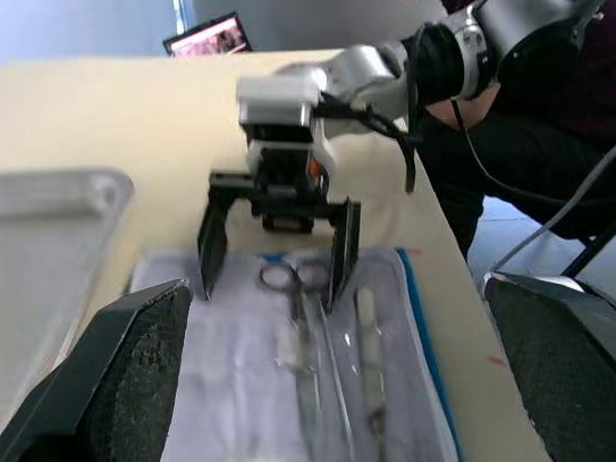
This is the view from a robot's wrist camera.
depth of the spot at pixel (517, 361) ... 0.089 m.
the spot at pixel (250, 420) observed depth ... 0.203 m.
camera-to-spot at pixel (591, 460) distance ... 0.068 m.
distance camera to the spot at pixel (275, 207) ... 0.303 m.
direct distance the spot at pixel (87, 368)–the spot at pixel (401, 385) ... 0.180 m.
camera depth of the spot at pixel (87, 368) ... 0.062 m.
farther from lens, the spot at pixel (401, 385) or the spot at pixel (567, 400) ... The spot at pixel (401, 385).
